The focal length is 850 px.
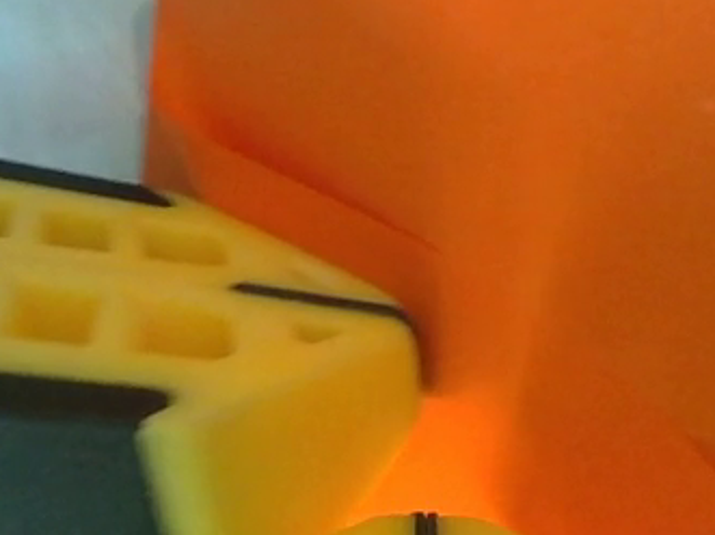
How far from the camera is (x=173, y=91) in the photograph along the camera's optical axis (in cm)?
11.8

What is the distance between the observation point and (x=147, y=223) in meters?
0.106

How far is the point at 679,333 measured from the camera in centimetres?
8.4

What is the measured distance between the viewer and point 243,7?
10.4 centimetres

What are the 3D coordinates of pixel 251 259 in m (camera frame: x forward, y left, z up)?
(0.105, 0.013, 0.001)

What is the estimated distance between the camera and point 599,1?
2.99 inches

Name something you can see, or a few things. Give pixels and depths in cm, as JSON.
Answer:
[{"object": "paper", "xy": [666, 91], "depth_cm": 7.5}]

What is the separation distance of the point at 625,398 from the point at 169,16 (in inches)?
2.95

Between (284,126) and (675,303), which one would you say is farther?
(284,126)

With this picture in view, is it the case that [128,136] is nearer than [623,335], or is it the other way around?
[623,335]

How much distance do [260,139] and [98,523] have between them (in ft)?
0.178

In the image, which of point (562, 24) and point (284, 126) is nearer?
point (562, 24)

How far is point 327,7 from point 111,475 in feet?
0.180

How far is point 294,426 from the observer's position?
0.084 m

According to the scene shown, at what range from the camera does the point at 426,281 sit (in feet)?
0.335

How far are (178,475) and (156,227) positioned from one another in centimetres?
4.0

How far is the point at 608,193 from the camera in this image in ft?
0.272

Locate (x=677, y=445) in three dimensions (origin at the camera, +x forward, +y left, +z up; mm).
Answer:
(89, -34, -19)
